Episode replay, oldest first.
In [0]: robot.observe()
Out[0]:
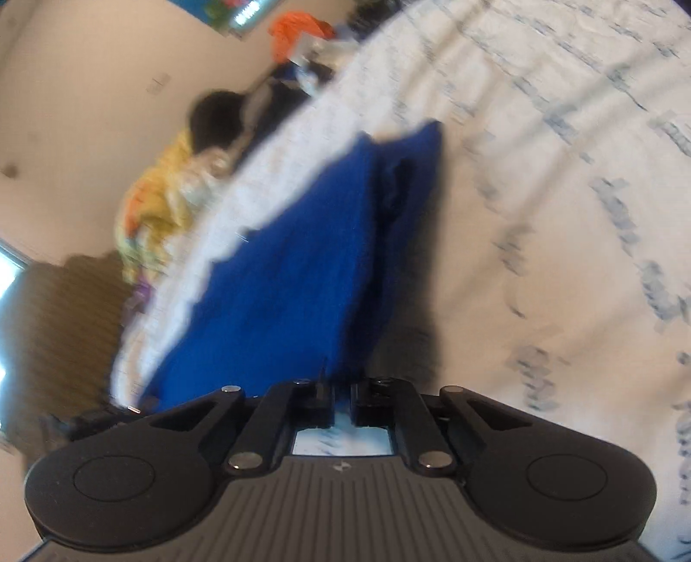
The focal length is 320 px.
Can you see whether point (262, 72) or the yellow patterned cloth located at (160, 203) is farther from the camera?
Point (262, 72) lies farther out.
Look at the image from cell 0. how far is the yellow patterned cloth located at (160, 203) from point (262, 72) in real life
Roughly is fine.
About 1462 mm apart.
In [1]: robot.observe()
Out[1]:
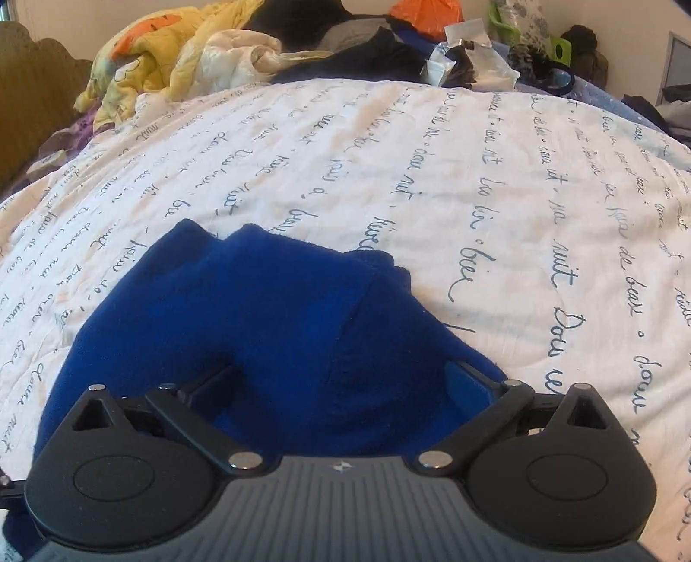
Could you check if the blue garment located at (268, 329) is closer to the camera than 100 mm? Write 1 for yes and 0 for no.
0
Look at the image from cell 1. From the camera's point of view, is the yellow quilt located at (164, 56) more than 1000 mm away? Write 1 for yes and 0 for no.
0
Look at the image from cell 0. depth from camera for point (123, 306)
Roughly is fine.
The camera is 1590 mm from point (123, 306).
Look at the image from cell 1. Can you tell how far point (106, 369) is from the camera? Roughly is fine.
Point (106, 369) sits about 136 mm away.
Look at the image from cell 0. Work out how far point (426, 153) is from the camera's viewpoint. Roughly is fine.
216 mm from the camera.
